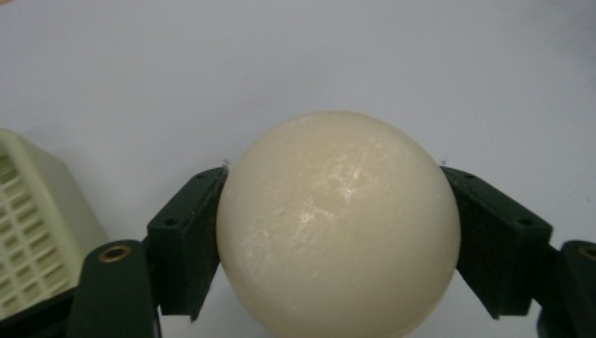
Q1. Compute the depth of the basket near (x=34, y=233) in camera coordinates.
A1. Approximately 15.0 centimetres.

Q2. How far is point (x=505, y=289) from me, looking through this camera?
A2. Roughly 6.9 centimetres from the viewpoint.

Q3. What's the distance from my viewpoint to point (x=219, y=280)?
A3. 15.3 centimetres or so.

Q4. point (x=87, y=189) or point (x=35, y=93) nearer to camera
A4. That would be point (x=87, y=189).

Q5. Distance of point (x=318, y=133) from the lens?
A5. Somewhere near 7.9 centimetres.

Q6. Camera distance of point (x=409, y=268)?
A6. Approximately 6.7 centimetres.

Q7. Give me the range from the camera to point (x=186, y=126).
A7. About 19.8 centimetres from the camera.

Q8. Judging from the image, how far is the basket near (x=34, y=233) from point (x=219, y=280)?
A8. Best guess: 9.5 centimetres.

